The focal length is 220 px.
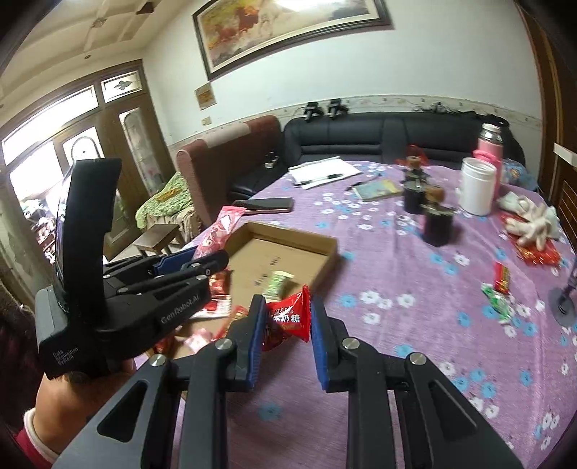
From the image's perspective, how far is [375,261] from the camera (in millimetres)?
328

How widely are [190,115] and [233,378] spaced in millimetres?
3075

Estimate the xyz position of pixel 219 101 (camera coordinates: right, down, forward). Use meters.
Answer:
(-0.747, -1.561, 2.005)

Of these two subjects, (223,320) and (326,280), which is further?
(326,280)

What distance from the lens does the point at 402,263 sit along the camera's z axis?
1.009 ft

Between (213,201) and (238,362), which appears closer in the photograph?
(238,362)

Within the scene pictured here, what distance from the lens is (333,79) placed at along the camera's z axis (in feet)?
4.488

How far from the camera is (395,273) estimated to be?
29.8 cm

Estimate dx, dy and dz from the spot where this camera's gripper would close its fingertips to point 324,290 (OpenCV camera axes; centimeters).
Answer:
(5.1, 3.2, 18.0)

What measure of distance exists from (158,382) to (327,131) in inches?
64.76

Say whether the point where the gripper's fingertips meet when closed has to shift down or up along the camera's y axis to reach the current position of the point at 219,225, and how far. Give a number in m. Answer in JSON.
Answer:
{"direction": "up", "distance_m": 0.053}

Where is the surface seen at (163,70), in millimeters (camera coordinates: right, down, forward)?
(-1710, -2382, 2004)

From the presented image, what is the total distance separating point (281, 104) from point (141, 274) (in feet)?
6.627

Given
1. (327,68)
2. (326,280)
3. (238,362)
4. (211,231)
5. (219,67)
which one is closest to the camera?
(238,362)

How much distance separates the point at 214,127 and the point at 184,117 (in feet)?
2.042

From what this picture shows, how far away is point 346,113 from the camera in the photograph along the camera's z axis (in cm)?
144.0

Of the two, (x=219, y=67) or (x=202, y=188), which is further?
(x=219, y=67)

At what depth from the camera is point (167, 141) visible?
282.4cm

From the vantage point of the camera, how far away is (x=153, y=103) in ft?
8.015

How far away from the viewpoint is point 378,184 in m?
0.526

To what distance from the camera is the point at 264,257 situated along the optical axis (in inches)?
15.58

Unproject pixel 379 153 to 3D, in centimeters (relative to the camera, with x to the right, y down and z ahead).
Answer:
(61.4, -58.8, 129.4)

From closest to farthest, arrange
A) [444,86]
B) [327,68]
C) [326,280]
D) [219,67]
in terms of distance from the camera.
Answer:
[326,280] → [444,86] → [327,68] → [219,67]

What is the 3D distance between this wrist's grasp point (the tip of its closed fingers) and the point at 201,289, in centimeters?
5.7

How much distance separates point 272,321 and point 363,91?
1.787m

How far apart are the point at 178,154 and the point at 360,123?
4.076 ft

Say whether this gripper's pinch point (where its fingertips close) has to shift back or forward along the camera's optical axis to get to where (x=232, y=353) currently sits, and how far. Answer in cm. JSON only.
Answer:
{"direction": "back", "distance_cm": 6.0}
